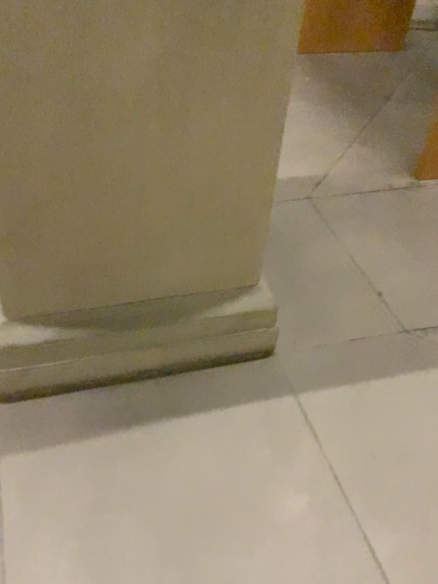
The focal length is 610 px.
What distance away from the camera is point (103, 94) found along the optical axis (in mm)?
1292

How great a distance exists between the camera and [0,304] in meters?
1.54

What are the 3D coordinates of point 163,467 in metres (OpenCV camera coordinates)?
(-0.15, 0.46, 1.59)

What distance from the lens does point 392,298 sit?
2.18 metres

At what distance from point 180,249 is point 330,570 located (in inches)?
34.4

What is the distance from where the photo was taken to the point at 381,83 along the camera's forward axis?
147 inches

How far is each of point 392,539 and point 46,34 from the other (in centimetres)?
137

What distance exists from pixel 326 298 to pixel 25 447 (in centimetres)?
112

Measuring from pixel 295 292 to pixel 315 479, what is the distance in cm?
75

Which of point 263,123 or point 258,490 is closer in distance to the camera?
point 263,123

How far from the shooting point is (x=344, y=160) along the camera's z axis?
9.71 ft

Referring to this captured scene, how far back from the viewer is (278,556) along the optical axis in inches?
56.0

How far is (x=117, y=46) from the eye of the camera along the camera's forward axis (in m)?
1.23

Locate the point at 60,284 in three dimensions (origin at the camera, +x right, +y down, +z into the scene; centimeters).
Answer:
(-41, -2, 158)

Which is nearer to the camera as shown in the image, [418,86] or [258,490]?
[258,490]

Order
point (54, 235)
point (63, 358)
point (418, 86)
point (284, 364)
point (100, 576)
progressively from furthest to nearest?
point (418, 86)
point (284, 364)
point (63, 358)
point (54, 235)
point (100, 576)

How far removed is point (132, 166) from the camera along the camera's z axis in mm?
1422

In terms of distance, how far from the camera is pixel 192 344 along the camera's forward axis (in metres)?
1.80

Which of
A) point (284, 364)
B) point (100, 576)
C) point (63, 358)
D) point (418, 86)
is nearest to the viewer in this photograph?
point (100, 576)

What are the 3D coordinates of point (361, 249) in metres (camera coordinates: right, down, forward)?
(0.56, -0.17, 2.40)

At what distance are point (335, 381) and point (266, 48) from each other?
1.00 metres

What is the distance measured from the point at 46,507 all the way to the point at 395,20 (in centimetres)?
378

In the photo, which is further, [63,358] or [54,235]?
[63,358]
